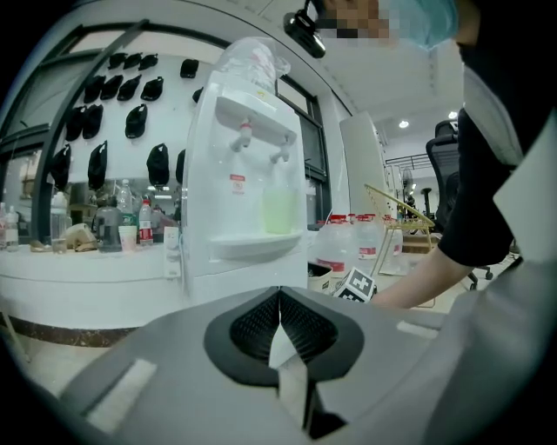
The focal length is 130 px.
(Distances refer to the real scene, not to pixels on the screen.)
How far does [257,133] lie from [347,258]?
74.7 centimetres

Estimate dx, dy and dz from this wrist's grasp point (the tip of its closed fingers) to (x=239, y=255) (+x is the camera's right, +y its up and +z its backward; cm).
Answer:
(-7.2, -0.8, -11.2)

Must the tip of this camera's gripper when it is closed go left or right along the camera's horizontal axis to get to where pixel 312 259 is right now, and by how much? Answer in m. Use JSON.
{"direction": "right", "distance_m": 0.209}

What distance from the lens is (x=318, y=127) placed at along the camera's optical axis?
1580 millimetres

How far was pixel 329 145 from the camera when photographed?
158.1cm

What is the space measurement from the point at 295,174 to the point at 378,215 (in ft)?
3.093

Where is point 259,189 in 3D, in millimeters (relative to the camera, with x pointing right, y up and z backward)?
(-38, 75, -295)

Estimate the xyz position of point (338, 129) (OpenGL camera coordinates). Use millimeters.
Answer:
(836, 1228, -1450)

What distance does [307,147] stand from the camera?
1.421 metres

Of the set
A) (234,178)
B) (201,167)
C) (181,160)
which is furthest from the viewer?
(181,160)

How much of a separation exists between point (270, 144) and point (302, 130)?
55.93 inches

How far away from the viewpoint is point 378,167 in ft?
3.856

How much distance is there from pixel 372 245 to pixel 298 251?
0.878m

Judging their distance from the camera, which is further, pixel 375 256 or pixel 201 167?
pixel 375 256

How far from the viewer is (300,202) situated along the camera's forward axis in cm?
35.5

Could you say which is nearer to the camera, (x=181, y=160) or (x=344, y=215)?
(x=181, y=160)

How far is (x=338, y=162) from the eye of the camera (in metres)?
1.502

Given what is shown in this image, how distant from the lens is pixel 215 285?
0.199 m

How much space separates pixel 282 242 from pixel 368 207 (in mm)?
1444

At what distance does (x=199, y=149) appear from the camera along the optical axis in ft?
0.597

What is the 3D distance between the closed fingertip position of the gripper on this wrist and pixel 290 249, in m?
0.211

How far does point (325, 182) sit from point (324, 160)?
310 mm

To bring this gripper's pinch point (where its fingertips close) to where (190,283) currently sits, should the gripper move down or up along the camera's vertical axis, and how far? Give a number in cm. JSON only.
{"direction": "down", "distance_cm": 4.8}

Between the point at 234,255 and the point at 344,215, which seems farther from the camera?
the point at 344,215

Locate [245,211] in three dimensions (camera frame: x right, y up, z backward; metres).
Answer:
(-0.064, 0.021, -0.270)

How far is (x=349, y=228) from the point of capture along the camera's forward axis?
0.692 metres

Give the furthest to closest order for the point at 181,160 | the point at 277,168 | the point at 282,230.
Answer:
the point at 181,160, the point at 277,168, the point at 282,230
